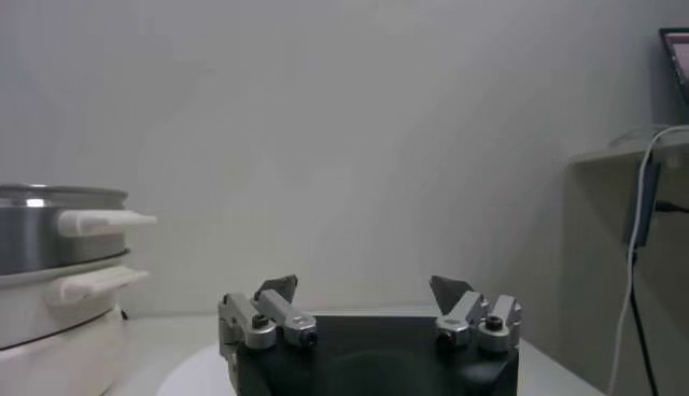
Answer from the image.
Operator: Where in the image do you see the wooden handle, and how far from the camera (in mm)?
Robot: I don't see the wooden handle anywhere in the frame.
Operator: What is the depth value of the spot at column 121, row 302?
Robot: The camera sees the spot at column 121, row 302 at a depth of 652 mm.
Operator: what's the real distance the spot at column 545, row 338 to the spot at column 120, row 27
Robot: The distance from the spot at column 545, row 338 to the spot at column 120, row 27 is 1083 mm.
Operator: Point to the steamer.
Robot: column 47, row 280
